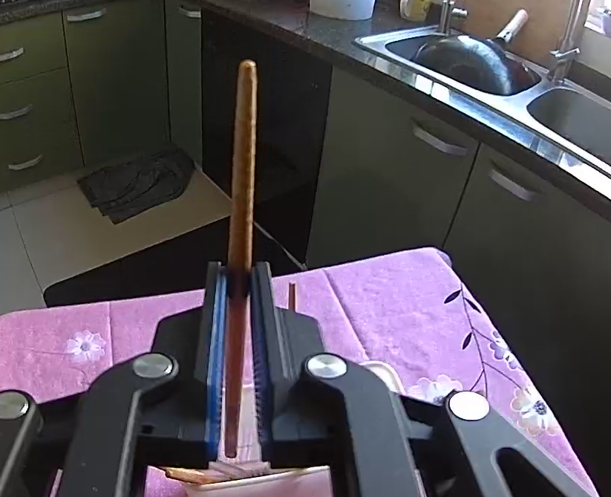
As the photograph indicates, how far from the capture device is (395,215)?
1051mm

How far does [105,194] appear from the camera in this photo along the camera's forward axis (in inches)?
66.83

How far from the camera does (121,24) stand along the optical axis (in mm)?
1407

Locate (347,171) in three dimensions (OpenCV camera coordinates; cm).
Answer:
(10.4, -18.7, 112.0)

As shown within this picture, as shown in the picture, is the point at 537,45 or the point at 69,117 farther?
the point at 69,117

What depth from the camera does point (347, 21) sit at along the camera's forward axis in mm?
1136

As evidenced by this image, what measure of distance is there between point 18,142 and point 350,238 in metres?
1.247

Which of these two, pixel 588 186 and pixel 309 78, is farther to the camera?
pixel 309 78

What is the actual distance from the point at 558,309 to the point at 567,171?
27.3 cm

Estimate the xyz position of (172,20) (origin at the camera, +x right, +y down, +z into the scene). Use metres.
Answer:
(-0.478, -0.833, 1.475)

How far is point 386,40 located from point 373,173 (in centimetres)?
34.2

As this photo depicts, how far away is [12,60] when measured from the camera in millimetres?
1210

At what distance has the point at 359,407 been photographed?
7.3cm

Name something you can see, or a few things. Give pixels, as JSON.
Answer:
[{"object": "chopstick", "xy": [242, 163]}]

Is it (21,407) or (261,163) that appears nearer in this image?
(21,407)

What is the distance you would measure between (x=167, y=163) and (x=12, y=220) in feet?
2.318

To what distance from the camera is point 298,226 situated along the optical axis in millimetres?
1400

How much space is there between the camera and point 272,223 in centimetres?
152.5
